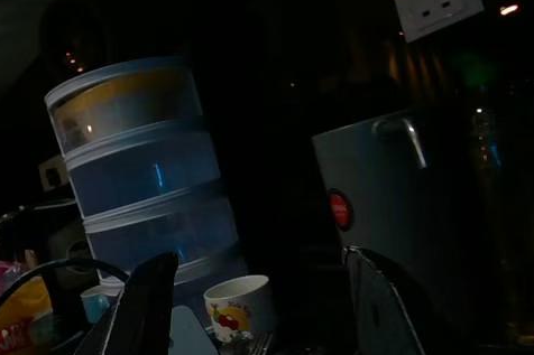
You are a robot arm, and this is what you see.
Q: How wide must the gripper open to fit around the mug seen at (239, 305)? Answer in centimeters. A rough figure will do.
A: 8 centimeters
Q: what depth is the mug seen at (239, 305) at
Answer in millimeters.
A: 537 millimeters
